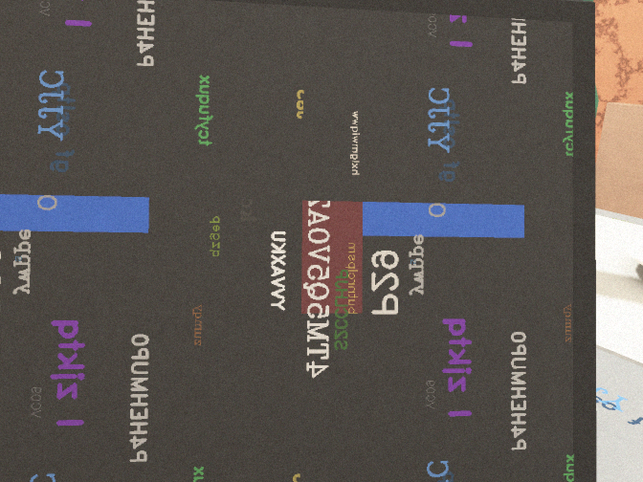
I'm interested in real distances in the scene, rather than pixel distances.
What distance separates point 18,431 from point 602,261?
1.571ft

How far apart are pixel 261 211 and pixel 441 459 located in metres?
0.105

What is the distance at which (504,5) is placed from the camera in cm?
21.3

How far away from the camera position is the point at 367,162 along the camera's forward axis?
205 mm

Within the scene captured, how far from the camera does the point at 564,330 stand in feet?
0.694

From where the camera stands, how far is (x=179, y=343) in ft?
0.643

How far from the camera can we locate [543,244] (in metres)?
0.211

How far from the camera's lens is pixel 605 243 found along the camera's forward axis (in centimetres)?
57.7

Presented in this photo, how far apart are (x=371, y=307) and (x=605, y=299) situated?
0.990ft

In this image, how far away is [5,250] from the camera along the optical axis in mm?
190

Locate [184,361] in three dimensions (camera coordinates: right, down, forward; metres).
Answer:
(-0.045, 0.040, 0.196)

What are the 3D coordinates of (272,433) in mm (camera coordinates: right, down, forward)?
(-16, 64, 199)

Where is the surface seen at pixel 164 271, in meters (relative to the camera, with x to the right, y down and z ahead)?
(-0.051, 0.010, 0.196)

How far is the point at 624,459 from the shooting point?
26.3 cm

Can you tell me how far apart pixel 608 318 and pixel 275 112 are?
30.7 cm

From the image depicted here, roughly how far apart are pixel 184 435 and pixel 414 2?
16.6 cm

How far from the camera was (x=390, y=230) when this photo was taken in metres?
0.205

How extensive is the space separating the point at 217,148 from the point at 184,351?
0.068 m
